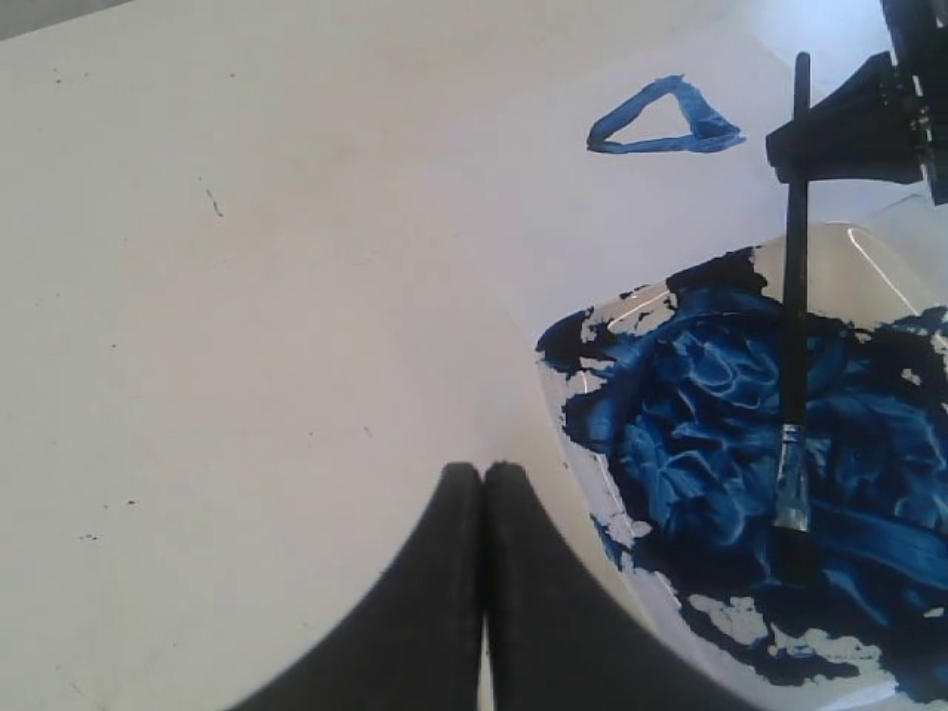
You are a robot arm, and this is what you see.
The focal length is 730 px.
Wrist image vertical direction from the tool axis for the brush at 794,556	Down.
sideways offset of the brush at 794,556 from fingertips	Right: 14.9 cm.
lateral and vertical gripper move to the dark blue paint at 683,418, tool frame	Right: 11.0 cm; down: 11.0 cm.
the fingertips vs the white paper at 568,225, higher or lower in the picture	Lower.
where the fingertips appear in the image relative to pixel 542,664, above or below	Above.
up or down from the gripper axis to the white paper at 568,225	Down.
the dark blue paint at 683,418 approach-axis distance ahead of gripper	24.1 cm.
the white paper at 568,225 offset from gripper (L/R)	Right: 6.1 cm.
